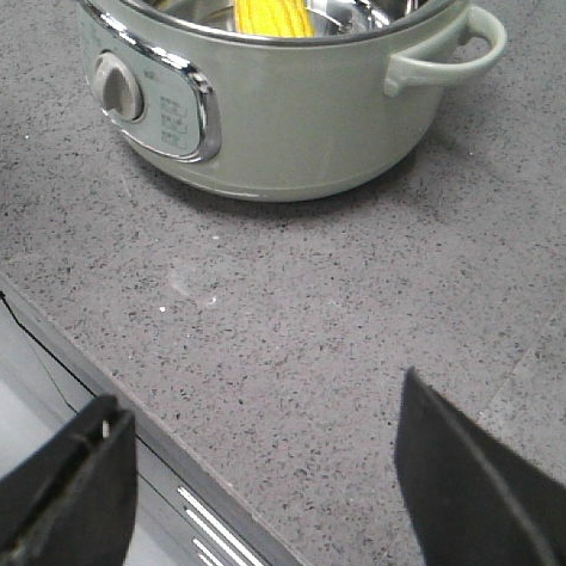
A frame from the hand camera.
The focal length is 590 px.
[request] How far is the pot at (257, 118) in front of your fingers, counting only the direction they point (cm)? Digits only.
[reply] 23.3
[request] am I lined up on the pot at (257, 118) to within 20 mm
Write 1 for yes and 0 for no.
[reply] 0
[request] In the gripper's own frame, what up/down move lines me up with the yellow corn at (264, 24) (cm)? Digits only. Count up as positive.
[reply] 8.7
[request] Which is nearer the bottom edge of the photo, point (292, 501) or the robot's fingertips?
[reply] point (292, 501)
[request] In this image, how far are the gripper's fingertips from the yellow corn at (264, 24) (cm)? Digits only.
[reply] 31.7
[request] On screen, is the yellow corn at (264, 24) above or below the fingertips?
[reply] above
